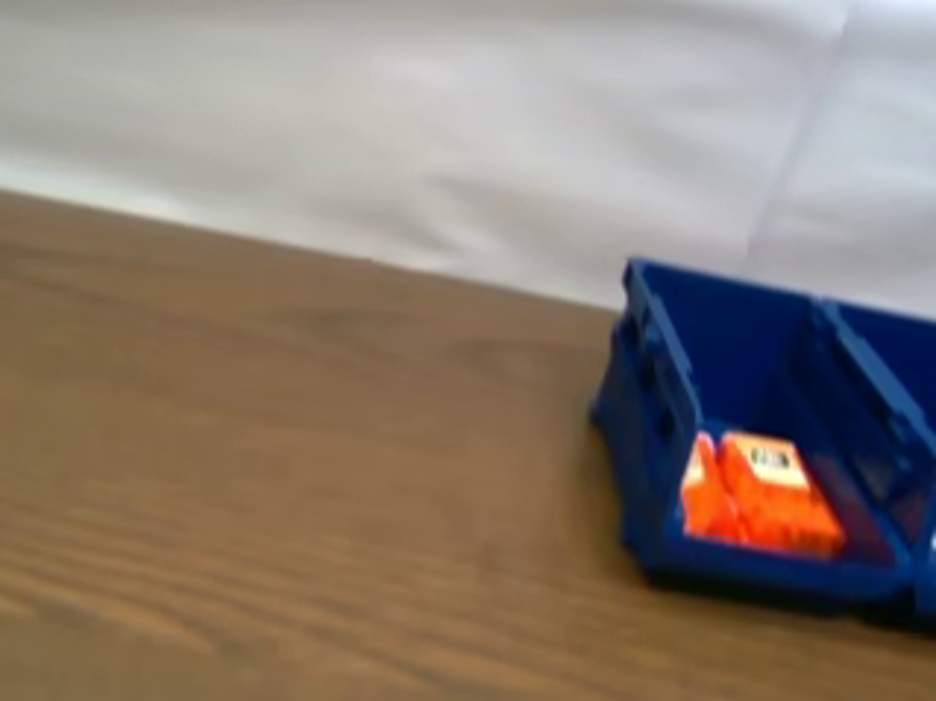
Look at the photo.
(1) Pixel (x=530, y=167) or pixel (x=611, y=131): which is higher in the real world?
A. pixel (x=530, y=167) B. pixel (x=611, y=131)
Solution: B
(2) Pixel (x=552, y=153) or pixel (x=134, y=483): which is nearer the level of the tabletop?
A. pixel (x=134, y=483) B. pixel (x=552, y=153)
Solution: A
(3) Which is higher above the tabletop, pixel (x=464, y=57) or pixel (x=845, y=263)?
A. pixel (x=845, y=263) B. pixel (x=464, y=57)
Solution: B
